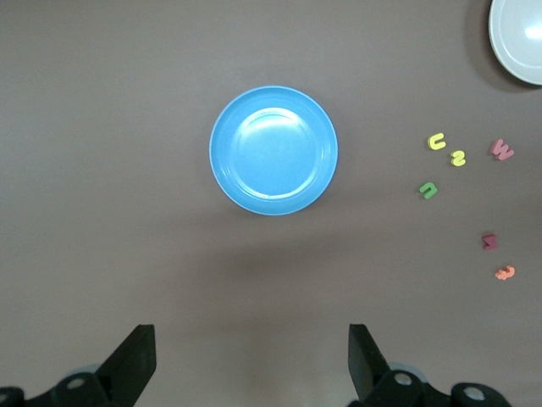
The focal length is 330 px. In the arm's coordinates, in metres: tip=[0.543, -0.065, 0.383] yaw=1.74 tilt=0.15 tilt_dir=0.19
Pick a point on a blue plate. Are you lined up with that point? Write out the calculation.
Blue plate: at (273, 139)
Going straight down, the gripper lands at: (266, 190)
Gap right in the image ≈ 0.014 m
Gap up in the image ≈ 0.080 m
Image right, in the arm's axes = (cos(yaw), sin(yaw)) = (cos(1.74), sin(1.74)) = (-0.168, 0.986)
Image up, in the arm's axes = (-sin(yaw), cos(yaw)) = (-0.986, -0.168)
Move = gap right · image right + gap up · image up = 0.014 · (-0.168, 0.986) + 0.080 · (-0.986, -0.168) = (-0.081, 0.000) m
New position = tip + move = (0.543, -0.065) + (-0.081, 0.000) = (0.462, -0.065) m
Distance to move = √((-0.081)² + 0.000²) = 0.081 m
Lined up (within 0.02 m)? 0.081 ≥ 0.02, so no
